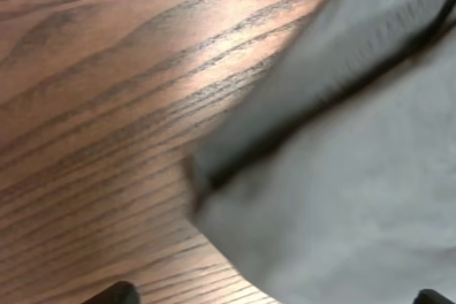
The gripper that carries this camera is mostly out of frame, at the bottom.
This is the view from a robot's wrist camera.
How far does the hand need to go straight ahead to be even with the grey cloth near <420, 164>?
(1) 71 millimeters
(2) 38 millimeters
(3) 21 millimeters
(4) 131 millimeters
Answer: 4
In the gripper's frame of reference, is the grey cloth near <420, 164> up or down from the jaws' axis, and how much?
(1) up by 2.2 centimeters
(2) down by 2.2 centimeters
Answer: 2
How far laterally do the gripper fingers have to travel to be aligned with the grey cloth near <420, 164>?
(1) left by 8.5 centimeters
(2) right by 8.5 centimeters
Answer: 2
